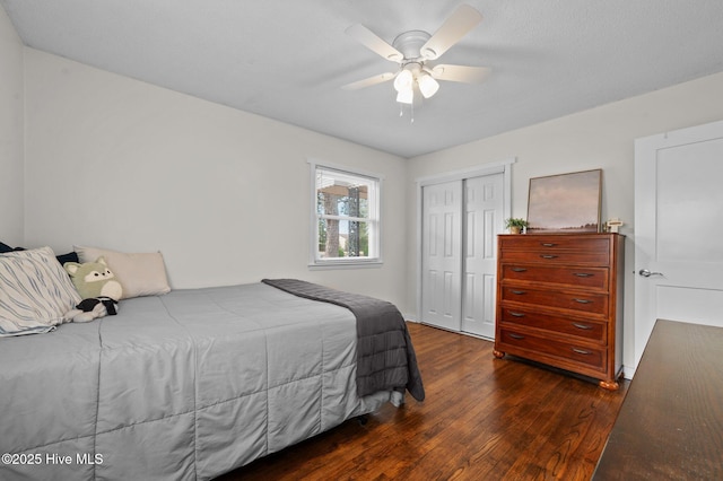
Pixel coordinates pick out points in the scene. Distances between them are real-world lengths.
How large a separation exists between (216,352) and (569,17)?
254 cm

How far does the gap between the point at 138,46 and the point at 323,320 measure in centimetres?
219

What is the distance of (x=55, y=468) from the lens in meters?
1.08

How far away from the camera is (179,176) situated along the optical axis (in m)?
2.75

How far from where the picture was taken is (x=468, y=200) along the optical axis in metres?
3.99

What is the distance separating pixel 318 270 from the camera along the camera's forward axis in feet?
12.0

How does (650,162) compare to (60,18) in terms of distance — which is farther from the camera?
(650,162)

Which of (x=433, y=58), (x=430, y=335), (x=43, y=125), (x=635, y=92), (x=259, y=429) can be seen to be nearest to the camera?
(x=259, y=429)

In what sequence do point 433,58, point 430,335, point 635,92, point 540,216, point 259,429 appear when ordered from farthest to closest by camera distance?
1. point 430,335
2. point 540,216
3. point 635,92
4. point 433,58
5. point 259,429

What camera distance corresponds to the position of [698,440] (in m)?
0.51

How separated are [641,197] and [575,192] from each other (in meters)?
0.50

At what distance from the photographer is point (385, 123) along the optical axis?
10.9 ft

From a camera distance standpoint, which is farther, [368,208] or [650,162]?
[368,208]

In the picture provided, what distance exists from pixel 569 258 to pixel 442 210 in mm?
1777

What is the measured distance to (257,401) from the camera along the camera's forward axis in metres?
1.50

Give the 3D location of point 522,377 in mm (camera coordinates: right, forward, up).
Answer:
(1381, 2684, -1177)

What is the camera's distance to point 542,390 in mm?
2463

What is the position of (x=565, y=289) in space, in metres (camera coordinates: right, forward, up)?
(1.77, 2.72, -0.43)

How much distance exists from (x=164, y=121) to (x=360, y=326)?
2408mm

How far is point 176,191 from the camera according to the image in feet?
8.98

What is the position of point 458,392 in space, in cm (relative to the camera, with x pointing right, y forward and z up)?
(74, 240, -117)

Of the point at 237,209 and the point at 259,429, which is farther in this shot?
the point at 237,209

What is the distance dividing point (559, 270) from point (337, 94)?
2.48m
